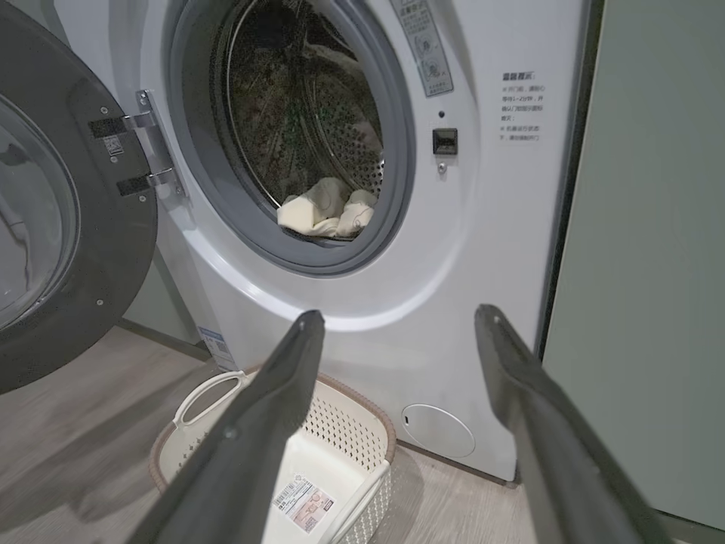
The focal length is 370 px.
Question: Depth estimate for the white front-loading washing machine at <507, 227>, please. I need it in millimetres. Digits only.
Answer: 314

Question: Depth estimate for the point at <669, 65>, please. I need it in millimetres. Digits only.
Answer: 205

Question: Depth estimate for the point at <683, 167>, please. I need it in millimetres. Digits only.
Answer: 227

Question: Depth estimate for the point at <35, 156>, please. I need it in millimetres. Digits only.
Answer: 430

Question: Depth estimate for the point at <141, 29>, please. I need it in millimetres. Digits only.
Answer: 435

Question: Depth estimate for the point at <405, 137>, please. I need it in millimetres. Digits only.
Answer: 337

